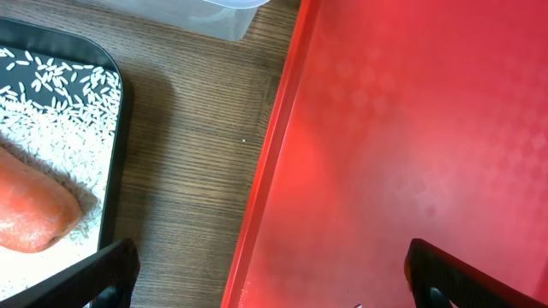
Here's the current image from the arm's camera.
Operator: What's the approach-axis offset to the carrot seen at (30, 210) from the fingertips? Give it in millimetres. Reply in plain English.
Robot: Measured along the approach axis, the fingertips are short of the carrot seen at (30, 210) by 46 mm.
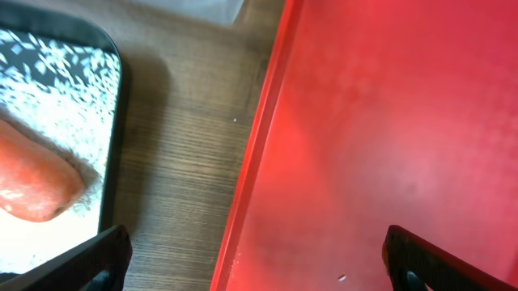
Operator: What's the approach-axis offset to the orange carrot seen at (32, 182) from the fingertips? Give it in millimetres. Reply in plain English.
Robot: Measured along the approach axis, the fingertips are short of the orange carrot seen at (32, 182) by 52 mm.
